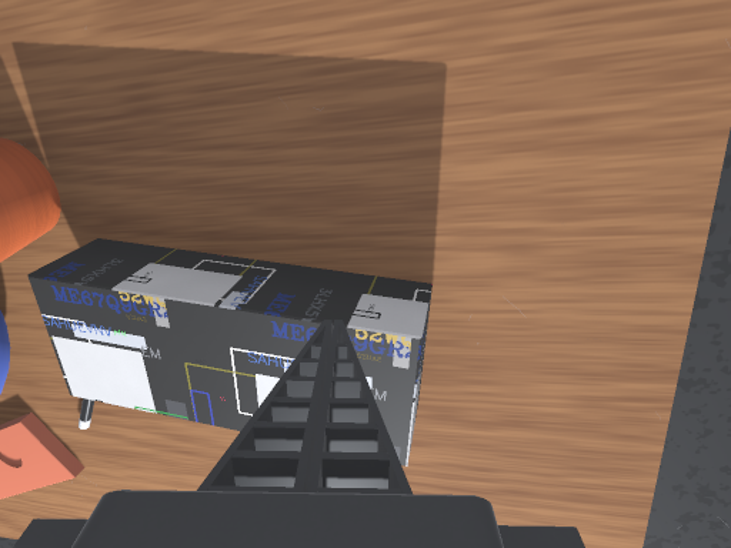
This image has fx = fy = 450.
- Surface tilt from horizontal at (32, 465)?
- 0 degrees.
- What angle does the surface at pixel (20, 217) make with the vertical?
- 8 degrees.
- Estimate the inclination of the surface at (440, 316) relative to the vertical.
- 90 degrees.
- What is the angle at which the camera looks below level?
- 60 degrees.
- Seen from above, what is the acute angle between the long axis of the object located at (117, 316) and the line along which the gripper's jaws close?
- 1 degree.
